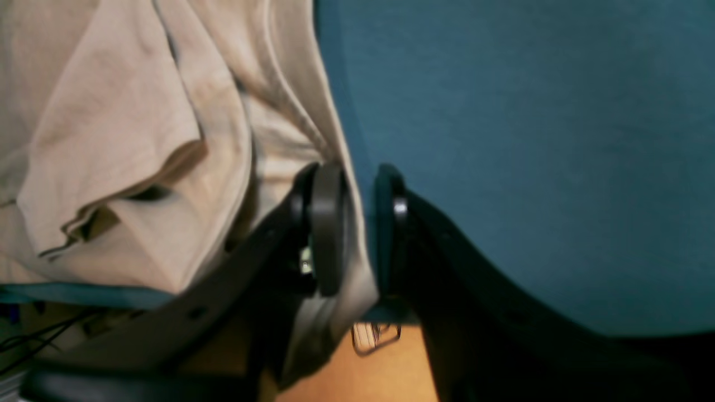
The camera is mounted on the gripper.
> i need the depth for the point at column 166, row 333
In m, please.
0.052
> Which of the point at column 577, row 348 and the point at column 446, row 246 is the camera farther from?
point at column 446, row 246
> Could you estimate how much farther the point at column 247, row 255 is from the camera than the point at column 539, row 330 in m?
0.022
